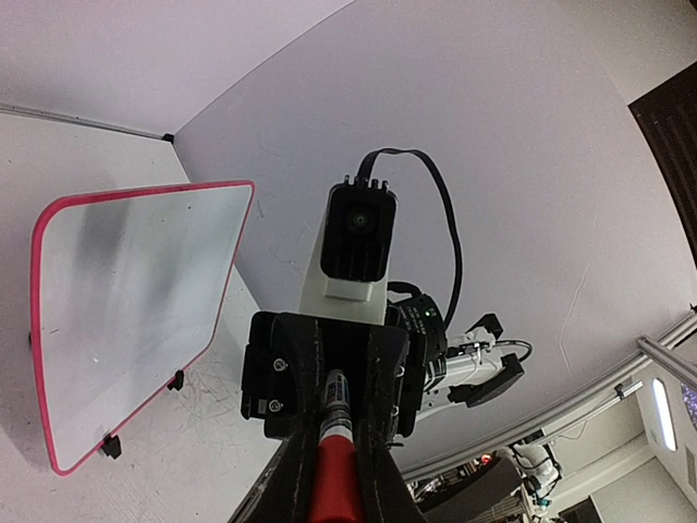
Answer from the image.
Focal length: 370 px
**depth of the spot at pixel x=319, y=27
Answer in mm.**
761 mm.

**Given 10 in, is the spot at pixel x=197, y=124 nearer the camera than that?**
No.

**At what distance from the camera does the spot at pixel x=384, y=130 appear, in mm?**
750 mm.

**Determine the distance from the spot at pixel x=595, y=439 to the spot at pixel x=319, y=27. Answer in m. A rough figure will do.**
4.93 m.

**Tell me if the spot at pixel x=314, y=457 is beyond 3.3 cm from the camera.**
Yes.

